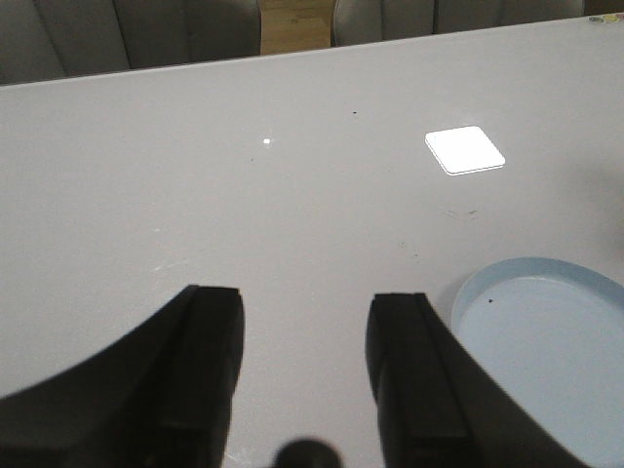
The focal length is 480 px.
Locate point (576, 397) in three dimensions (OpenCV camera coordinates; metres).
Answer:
(0.206, 0.144, 0.376)

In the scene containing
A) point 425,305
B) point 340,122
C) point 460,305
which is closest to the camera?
point 425,305

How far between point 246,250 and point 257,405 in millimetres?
159

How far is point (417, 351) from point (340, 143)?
1.743 feet

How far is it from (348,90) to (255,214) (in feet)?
0.926

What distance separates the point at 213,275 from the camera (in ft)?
1.512

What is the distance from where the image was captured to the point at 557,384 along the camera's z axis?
0.383m

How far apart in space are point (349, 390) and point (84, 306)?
0.248 meters

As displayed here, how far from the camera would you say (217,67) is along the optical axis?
2.444 ft

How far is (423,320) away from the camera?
0.102 m

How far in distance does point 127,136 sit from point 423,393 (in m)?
0.610

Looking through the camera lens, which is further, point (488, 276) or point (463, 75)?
point (463, 75)

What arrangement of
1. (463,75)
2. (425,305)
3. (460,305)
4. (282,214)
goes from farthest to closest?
(463,75), (282,214), (460,305), (425,305)

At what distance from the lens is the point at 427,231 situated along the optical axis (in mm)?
502

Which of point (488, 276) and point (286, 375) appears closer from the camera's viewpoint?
point (286, 375)

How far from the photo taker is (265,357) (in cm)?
40.1

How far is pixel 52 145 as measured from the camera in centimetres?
60.3

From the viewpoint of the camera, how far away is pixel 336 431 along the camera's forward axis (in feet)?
1.180

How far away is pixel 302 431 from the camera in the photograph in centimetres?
35.9

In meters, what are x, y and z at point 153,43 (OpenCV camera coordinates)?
(-0.317, -0.336, 0.957)

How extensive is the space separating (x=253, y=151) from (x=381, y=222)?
0.191 metres

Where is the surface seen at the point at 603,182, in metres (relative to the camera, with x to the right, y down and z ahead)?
(0.335, -0.034, 0.557)

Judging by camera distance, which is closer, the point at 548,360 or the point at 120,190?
the point at 548,360
